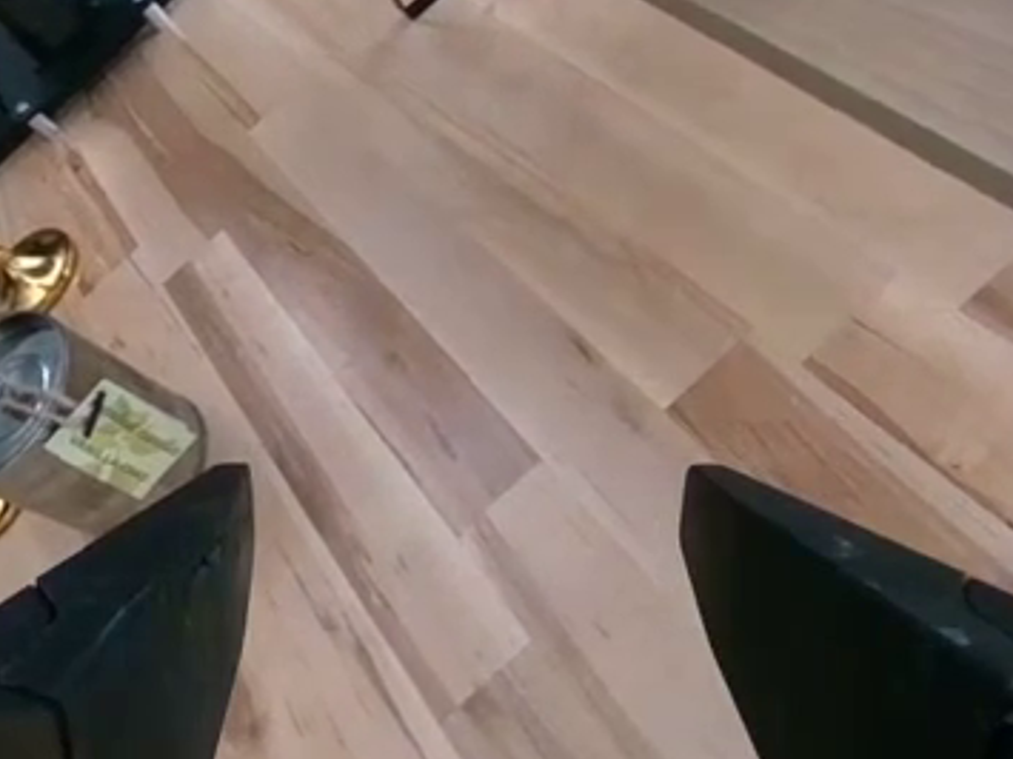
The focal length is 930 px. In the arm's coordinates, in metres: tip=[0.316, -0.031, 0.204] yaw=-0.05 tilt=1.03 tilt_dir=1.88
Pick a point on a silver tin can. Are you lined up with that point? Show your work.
Silver tin can: at (67, 435)
Spot straight below the gripper: (810, 756)
Offset right in the picture ≈ -0.230 m
Offset up in the picture ≈ 0.119 m
Picture right, in the arm's axes = (cos(yaw), sin(yaw)) = (cos(-0.05), sin(-0.05)) = (0.999, -0.050)
Picture up, in the arm's axes = (-sin(yaw), cos(yaw)) = (0.050, 0.999)
Move = offset right × picture right + offset up × picture up = -0.230 × (0.999, -0.050) + 0.119 × (0.050, 0.999) = (-0.224, 0.130) m
Goal = tip + move = (0.316, -0.031) + (-0.224, 0.130) = (0.092, 0.099) m
Length of the move = √((-0.224)² + 0.130²) = 0.259 m
Lined up (within 0.02 m)? 0.259 ≥ 0.02, so no
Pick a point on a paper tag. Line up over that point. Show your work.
Paper tag: at (141, 440)
Spot straight below the gripper: (810, 756)
Offset right in the picture ≈ -0.217 m
Offset up in the picture ≈ 0.124 m
Picture right, in the arm's axes = (cos(yaw), sin(yaw)) = (cos(-0.05), sin(-0.05)) = (0.999, -0.050)
Picture up, in the arm's axes = (-sin(yaw), cos(yaw)) = (0.050, 0.999)
Move = offset right × picture right + offset up × picture up = -0.217 × (0.999, -0.050) + 0.124 × (0.050, 0.999) = (-0.211, 0.135) m
Goal = tip + move = (0.316, -0.031) + (-0.211, 0.135) = (0.105, 0.104) m
Length of the move = √((-0.211)² + 0.135²) = 0.250 m
Lined up before moving (within 0.02 m)? 0.250 ≥ 0.02, so no
